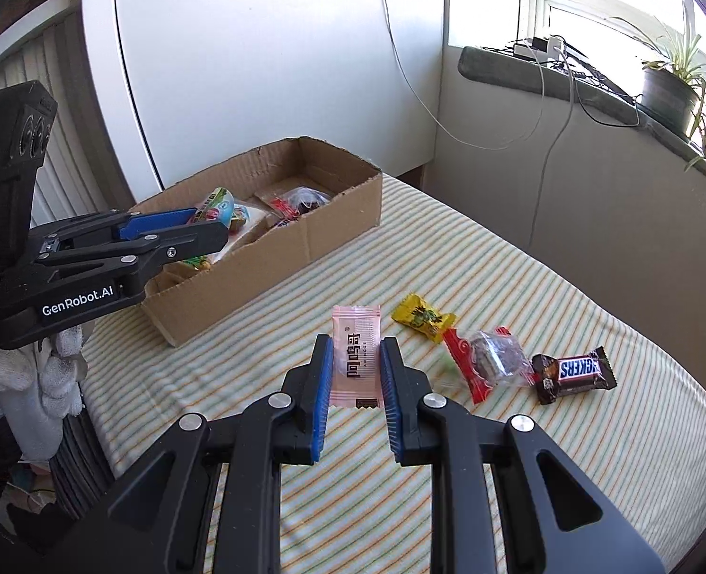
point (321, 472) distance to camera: 156 millimeters
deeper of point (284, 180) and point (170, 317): Point (284, 180)
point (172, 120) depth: 259 millimeters
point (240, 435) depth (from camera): 62 millimeters
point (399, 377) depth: 91 millimeters
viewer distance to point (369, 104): 456 millimeters
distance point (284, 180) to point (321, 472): 345 millimeters
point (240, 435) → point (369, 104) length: 542 millimeters
